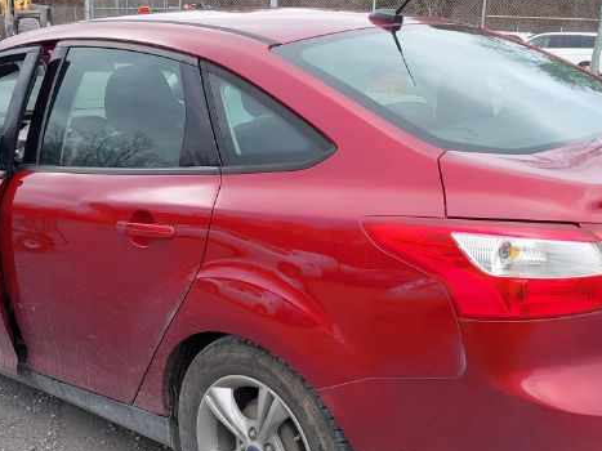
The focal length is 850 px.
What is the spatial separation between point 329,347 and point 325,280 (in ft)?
0.57

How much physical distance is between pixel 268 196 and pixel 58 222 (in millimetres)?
885

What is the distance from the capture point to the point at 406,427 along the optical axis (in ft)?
6.90

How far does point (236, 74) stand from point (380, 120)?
1.68 feet

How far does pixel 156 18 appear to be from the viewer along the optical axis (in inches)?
122

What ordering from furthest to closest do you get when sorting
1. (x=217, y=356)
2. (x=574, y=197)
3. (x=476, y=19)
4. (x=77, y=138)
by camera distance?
1. (x=476, y=19)
2. (x=77, y=138)
3. (x=217, y=356)
4. (x=574, y=197)

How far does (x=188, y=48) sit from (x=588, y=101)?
52.7 inches

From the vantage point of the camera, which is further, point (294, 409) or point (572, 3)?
point (572, 3)

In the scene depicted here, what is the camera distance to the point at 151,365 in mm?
2701

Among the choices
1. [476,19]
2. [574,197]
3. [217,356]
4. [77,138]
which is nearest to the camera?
[574,197]

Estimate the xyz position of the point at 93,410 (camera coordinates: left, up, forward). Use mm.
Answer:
(753, -671, 3021)

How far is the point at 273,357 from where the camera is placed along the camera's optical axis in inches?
92.3

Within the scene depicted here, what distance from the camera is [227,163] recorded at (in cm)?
251

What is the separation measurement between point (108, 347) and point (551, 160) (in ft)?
5.07

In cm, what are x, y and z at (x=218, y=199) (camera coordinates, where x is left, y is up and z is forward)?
(24, 8, 245)

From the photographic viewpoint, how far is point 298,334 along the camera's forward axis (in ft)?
7.30

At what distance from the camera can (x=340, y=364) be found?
216 centimetres

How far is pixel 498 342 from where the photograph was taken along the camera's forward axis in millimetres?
1954

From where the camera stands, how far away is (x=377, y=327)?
2090 mm

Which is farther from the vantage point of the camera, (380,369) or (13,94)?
(13,94)

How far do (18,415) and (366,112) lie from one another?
2.15 m

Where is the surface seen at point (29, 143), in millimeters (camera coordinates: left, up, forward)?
(993, 298, 3078)
